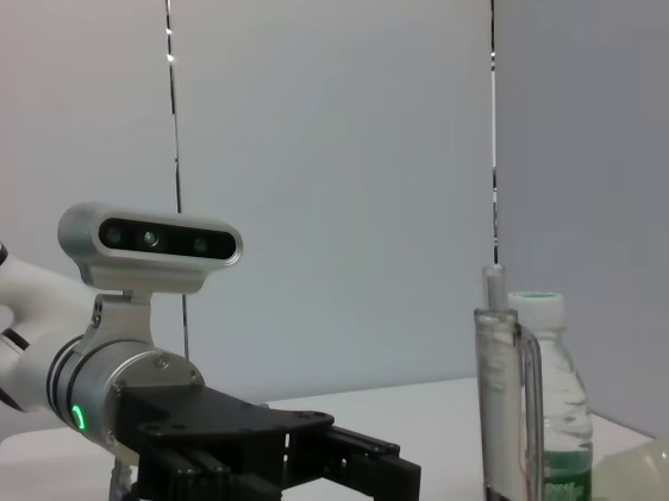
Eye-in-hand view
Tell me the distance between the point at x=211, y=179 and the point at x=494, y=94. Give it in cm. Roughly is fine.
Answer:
About 38 cm apart.
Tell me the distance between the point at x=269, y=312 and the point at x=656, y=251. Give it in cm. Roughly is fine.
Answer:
About 43 cm apart.
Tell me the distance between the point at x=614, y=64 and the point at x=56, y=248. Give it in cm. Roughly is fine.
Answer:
About 61 cm apart.
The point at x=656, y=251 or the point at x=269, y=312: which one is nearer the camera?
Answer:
Pretty sure it's the point at x=656, y=251.
